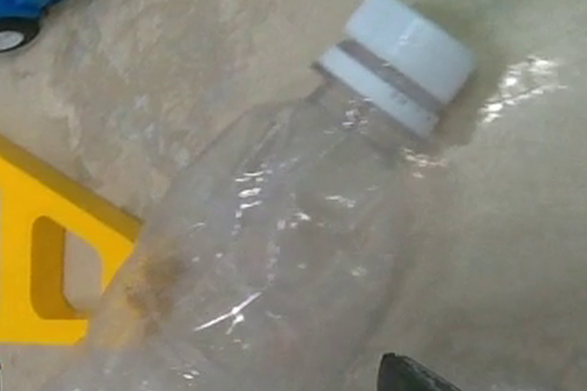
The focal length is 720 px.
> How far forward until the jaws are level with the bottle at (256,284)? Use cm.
Close to 3.3 centimeters.
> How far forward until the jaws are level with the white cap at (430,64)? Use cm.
Close to 5.0 centimeters.
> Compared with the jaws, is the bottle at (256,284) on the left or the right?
From what I can see, right.
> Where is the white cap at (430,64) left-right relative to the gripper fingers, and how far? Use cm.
Close to 5.2 centimeters right.
